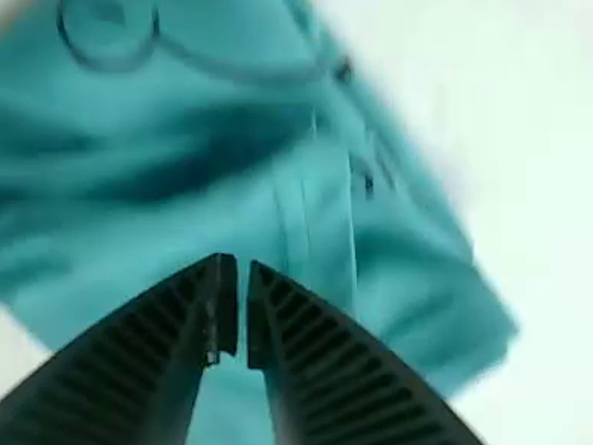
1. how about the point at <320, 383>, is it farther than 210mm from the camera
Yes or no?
no
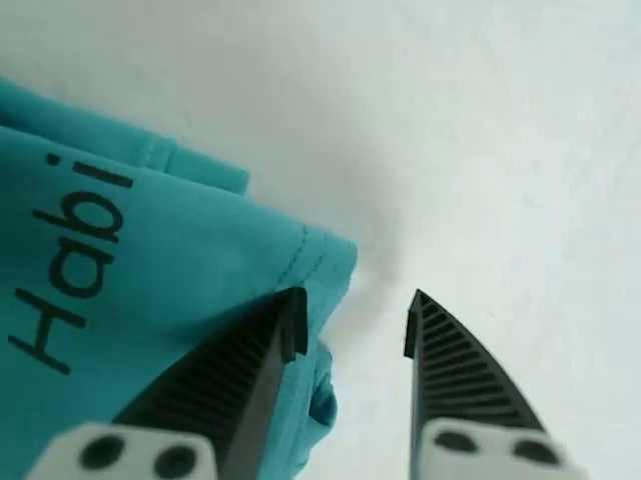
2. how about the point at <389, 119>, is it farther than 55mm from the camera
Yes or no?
yes
